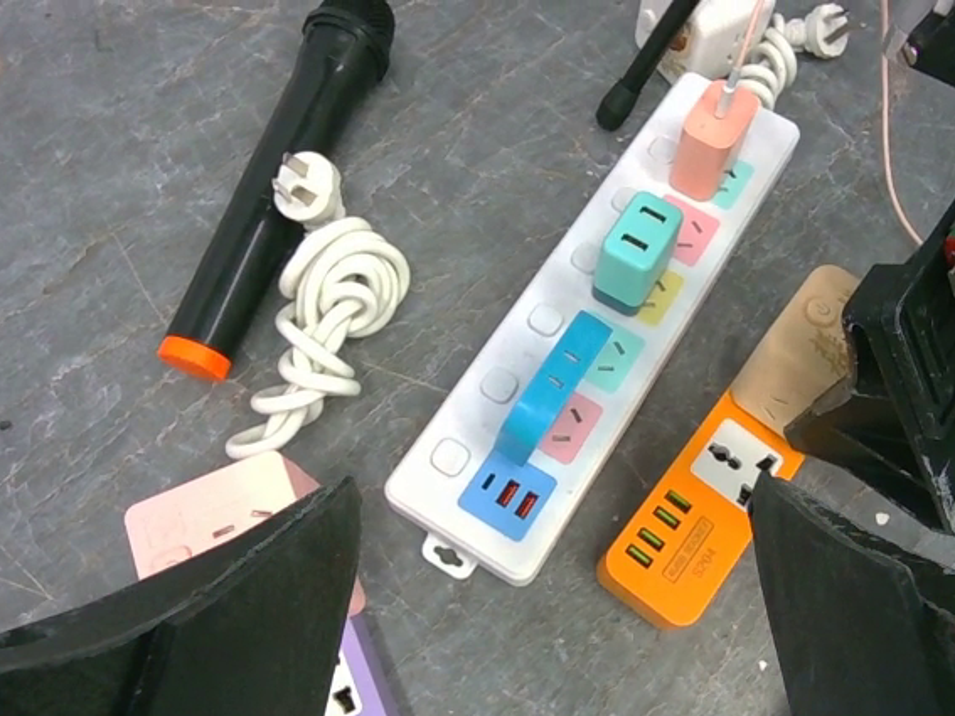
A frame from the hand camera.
Input: Which lies at a smaller distance from the gripper's fingertips, the white power strip at <438, 467> or the plug at <305, 184>?
Output: The white power strip
Input: If the gripper's fingertips can go 80 millimeters, is the orange power strip at <667, 563> too far away to reach in a straight line?
Output: Yep
